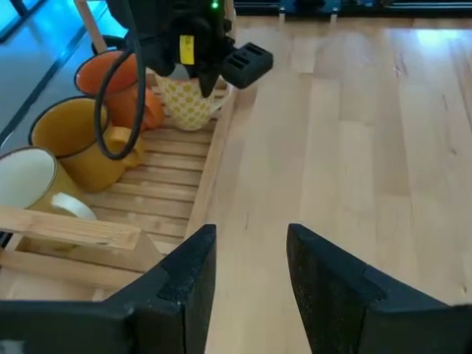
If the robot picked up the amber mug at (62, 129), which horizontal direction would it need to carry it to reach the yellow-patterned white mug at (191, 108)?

Right

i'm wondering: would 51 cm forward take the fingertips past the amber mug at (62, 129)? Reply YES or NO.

YES

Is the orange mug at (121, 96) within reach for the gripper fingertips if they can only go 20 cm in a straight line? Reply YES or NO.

NO

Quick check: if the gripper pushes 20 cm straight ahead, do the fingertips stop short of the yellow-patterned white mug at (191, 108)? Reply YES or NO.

YES

